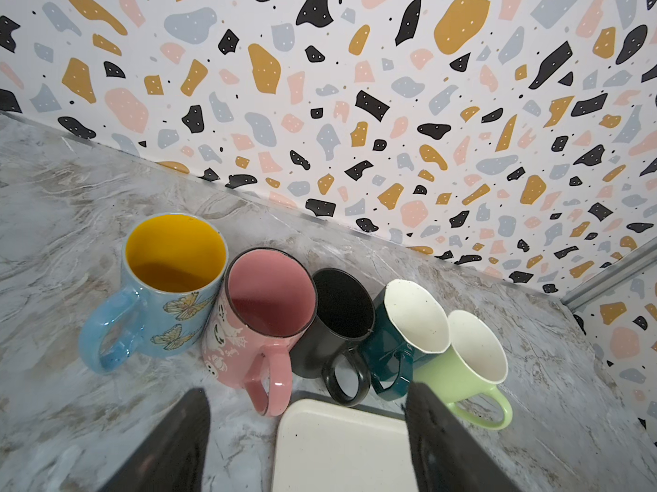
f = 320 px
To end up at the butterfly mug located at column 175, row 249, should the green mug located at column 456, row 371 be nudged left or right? Left
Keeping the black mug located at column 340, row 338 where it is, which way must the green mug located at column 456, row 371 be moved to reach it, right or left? Left
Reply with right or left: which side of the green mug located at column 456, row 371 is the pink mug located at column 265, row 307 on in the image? Left
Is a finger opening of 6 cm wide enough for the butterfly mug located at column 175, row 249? No
